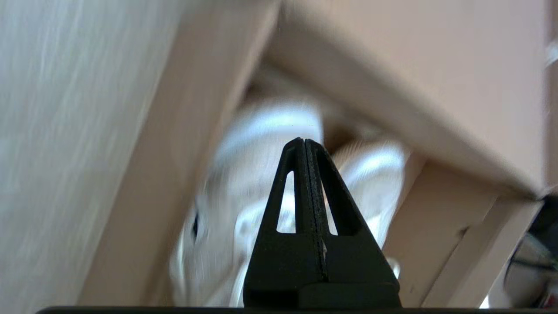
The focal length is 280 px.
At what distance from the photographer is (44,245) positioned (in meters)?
0.181

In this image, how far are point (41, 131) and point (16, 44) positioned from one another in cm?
4.5

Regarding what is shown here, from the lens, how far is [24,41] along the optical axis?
0.142 metres

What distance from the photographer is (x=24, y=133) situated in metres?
0.155

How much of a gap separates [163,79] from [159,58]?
13 mm

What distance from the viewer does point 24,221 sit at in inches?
6.73

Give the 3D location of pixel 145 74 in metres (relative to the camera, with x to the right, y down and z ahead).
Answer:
(-0.083, -0.054, 0.176)

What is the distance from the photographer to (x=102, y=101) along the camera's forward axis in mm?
170

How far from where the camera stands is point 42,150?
16.3 centimetres

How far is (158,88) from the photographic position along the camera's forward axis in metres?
0.178

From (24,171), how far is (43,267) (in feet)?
0.228

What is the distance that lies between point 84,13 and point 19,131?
0.240 feet

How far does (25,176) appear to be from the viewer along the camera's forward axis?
163 mm

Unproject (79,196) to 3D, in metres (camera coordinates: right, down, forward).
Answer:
(-0.129, 0.023, 0.182)

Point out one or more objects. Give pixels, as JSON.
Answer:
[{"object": "blurred white shoes", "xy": [261, 182]}]
